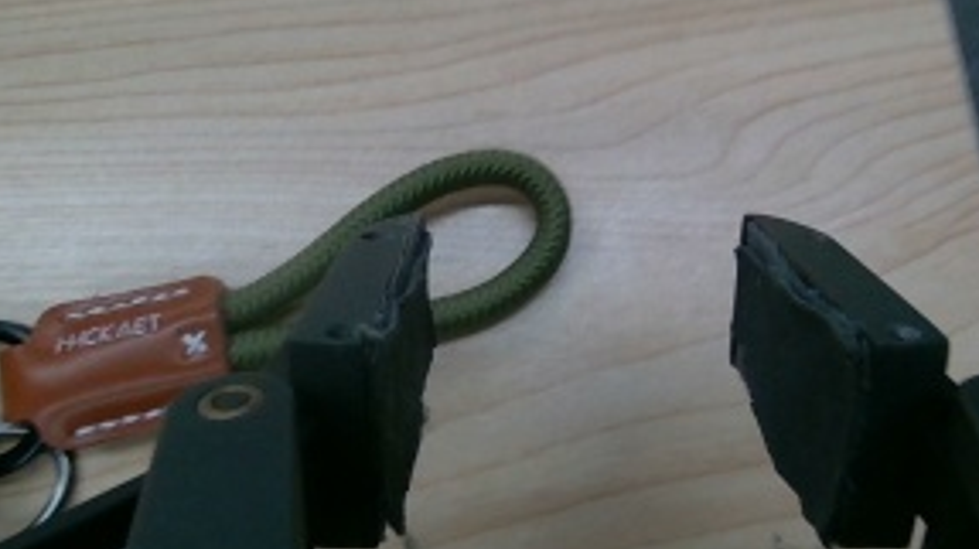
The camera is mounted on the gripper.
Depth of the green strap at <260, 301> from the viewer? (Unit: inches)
5.2
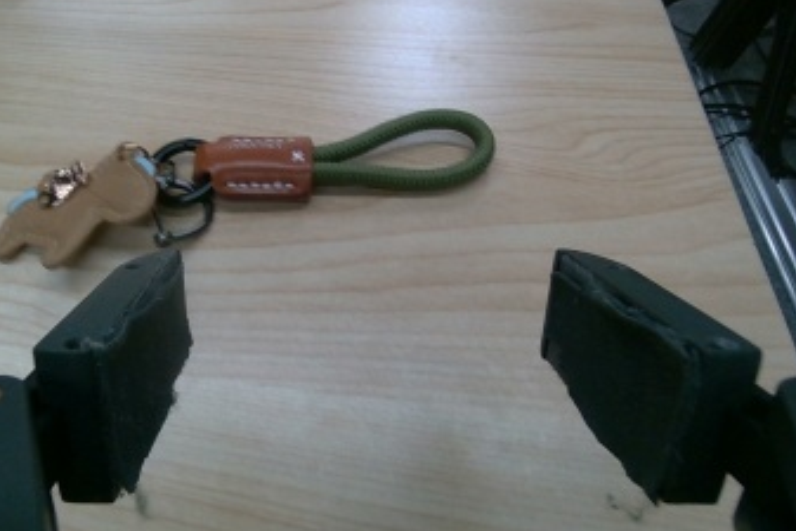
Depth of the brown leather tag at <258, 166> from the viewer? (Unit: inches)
6.5
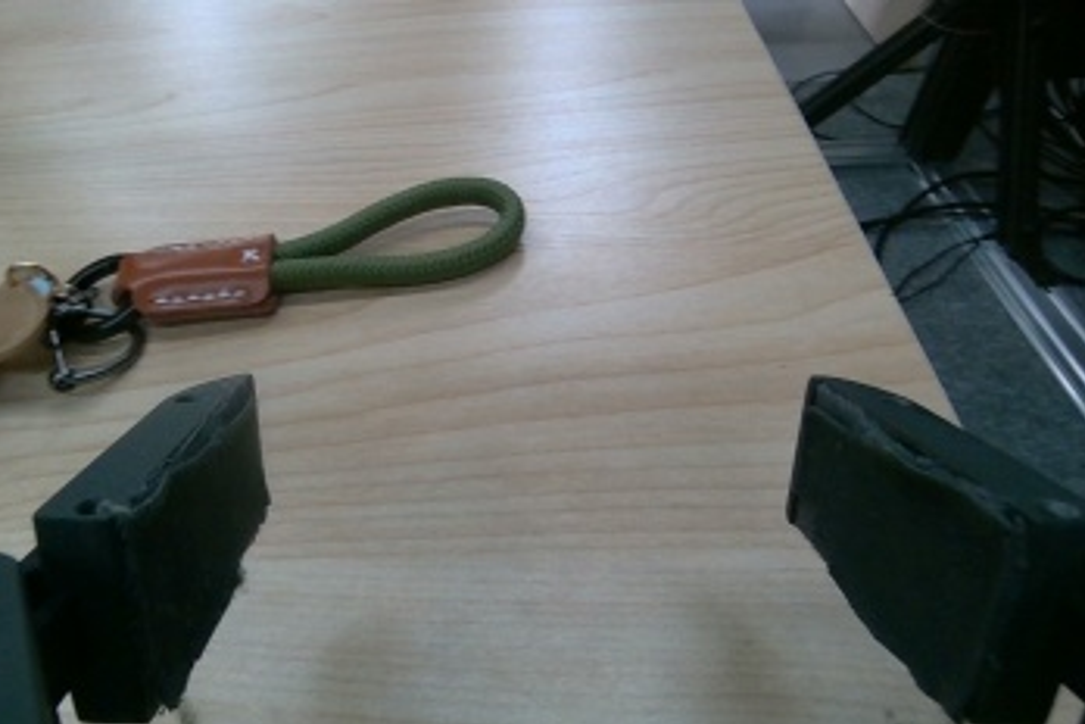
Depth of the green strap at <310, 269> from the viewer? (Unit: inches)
6.5
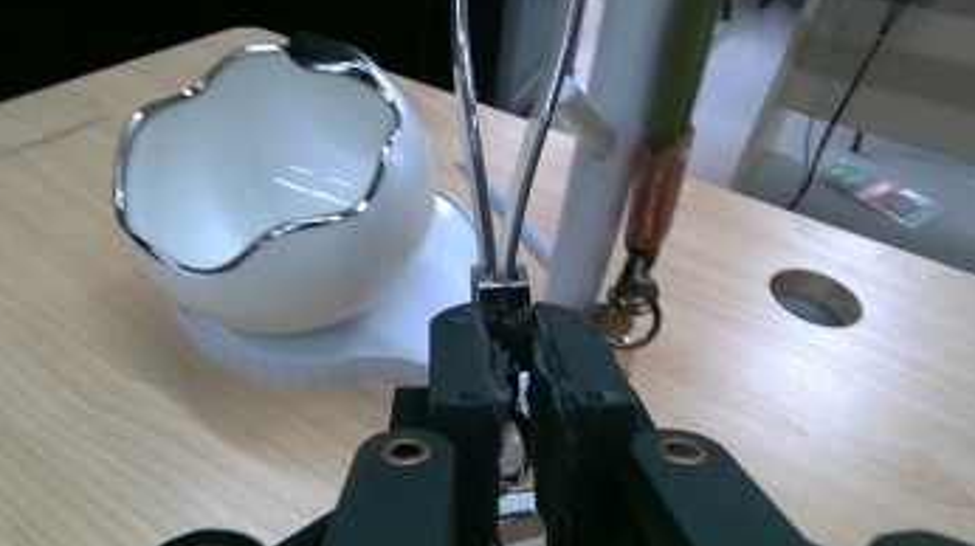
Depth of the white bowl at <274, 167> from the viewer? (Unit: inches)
12.2
